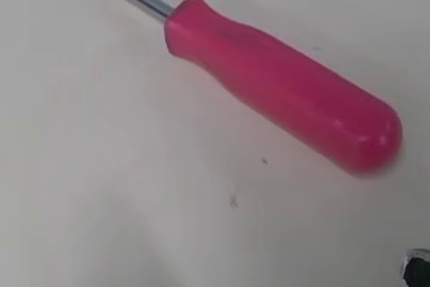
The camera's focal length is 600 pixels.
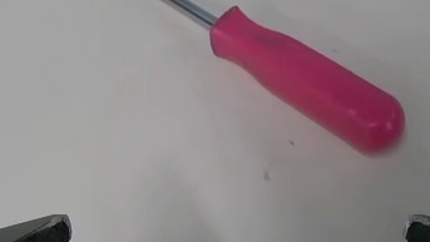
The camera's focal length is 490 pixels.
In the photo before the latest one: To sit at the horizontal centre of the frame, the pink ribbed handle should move left.
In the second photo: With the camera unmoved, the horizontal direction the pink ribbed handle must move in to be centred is left.
